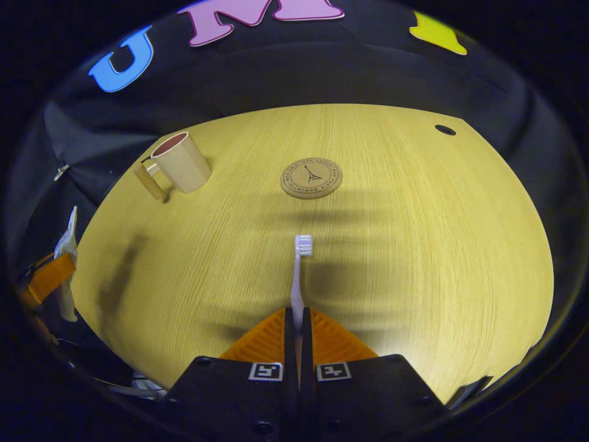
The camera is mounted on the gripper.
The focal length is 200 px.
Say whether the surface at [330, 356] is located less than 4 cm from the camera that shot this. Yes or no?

No.

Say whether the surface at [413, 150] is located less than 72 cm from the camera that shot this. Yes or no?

Yes.

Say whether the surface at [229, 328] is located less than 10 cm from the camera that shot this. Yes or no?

No.

